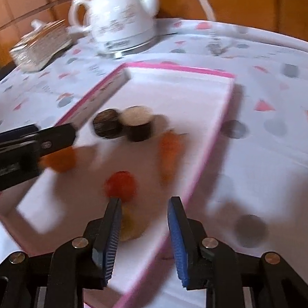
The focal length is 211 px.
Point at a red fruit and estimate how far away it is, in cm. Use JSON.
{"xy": [120, 185], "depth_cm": 18.2}
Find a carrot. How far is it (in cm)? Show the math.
Position in the image: (170, 155)
Opposite edges: (170, 185), (172, 129)
Apparent span = √((172 − 170)² + (185 − 129)²) = 56 px
Physical span ≈ 5.8 cm
Distance from the camera = focal length × physical span ÷ apparent span = 211 × 5.8 ÷ 56 = 21.9 cm
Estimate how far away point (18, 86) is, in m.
0.495
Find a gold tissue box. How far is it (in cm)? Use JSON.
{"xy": [43, 46], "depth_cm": 51.5}
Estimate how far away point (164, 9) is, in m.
0.468
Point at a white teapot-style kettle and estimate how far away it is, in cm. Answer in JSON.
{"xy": [125, 17], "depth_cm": 37.6}
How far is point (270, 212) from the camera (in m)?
0.160
